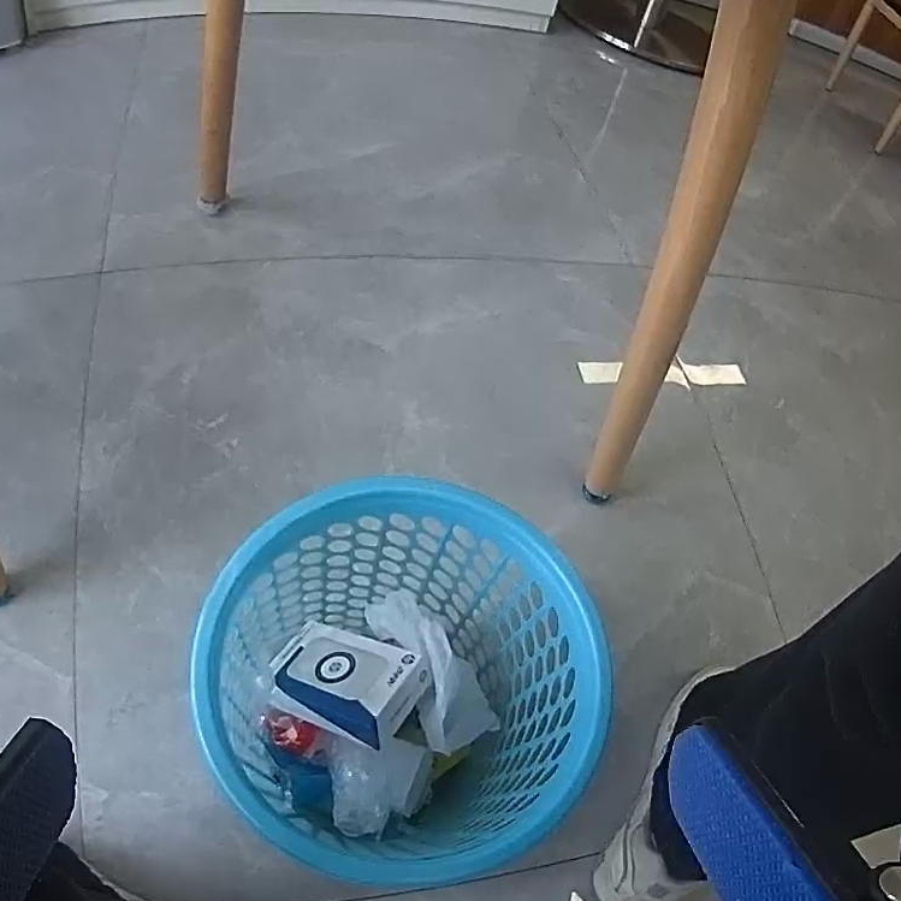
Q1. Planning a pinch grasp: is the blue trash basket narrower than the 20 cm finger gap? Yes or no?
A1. No

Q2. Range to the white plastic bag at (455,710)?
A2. Around 56.1 cm

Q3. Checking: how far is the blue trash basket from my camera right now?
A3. Around 54.8 cm

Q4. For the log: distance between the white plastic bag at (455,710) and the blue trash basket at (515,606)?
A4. Around 9.4 cm

